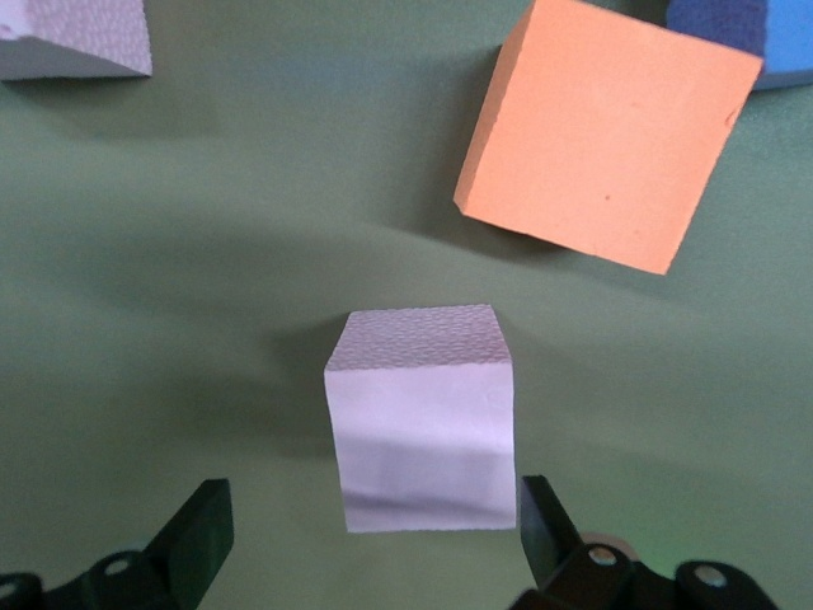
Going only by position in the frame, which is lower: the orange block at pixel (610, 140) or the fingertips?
In the frame, the fingertips appear lower than the orange block at pixel (610, 140).

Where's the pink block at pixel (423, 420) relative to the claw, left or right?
My answer: right.

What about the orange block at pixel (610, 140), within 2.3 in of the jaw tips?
No

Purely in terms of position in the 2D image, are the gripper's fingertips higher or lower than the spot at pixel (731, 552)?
The gripper's fingertips are higher in the 2D image.

